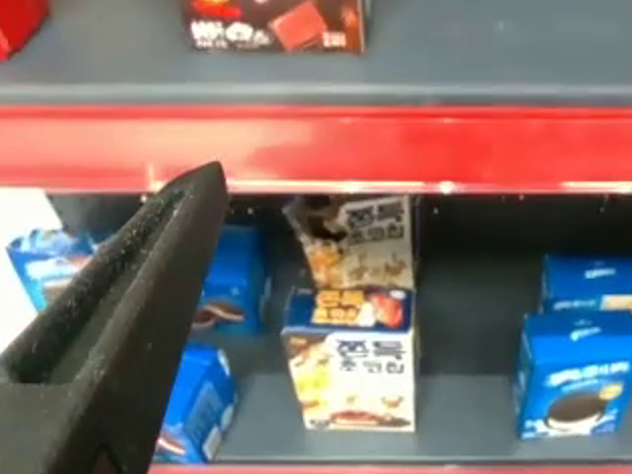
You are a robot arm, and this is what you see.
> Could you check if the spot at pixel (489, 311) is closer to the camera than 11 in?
No
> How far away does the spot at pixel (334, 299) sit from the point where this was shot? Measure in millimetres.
Somewhere near 507 mm.
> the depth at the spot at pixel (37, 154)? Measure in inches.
Roughly 12.6 in.
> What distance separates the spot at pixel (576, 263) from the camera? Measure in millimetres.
The spot at pixel (576, 263) sits about 526 mm away.
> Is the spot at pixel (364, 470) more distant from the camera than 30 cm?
Yes
